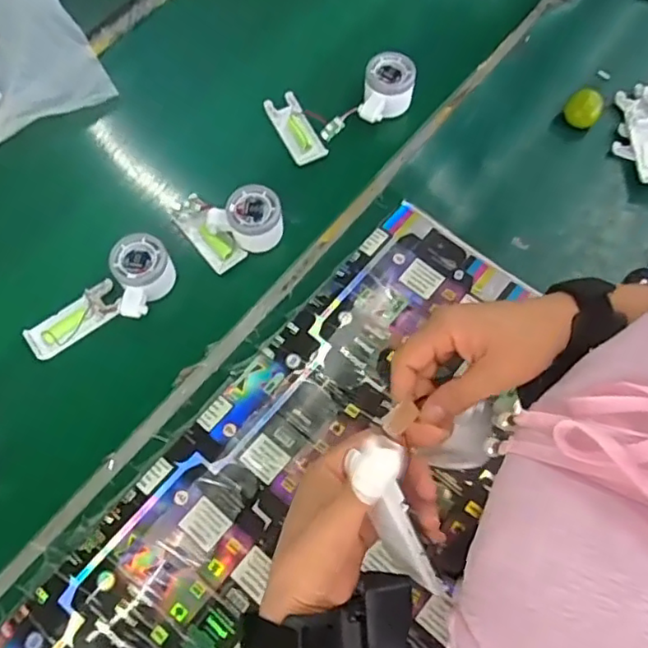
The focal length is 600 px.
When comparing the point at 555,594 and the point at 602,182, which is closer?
the point at 555,594

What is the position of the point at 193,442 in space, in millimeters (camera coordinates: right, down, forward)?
(-127, 115, 580)

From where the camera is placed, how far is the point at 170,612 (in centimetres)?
53.0

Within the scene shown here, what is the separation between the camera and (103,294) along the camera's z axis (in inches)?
25.83

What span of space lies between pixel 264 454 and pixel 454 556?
0.646ft

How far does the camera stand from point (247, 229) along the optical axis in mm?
636

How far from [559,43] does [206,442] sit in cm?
64.0

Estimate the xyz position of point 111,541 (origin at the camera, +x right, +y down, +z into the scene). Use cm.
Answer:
(-19.4, 19.8, 54.4)

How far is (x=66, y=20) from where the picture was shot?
0.79 m

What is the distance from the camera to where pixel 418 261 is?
661 millimetres

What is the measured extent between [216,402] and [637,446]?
16.11 inches

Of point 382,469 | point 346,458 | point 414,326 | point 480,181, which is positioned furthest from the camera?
point 480,181

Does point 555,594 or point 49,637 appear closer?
point 555,594

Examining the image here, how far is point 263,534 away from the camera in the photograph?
1.818 feet

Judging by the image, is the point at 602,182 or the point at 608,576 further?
the point at 602,182

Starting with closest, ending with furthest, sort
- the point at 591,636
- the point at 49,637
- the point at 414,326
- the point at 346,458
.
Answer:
the point at 591,636 → the point at 346,458 → the point at 49,637 → the point at 414,326

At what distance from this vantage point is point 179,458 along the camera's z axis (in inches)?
22.65

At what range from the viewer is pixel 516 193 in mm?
695

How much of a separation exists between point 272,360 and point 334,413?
83 millimetres

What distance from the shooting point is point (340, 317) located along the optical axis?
63.5 cm

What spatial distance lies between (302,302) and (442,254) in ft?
0.54

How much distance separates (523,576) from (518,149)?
568 mm

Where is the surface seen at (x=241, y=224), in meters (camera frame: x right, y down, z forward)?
(-0.088, -0.106, 0.638)
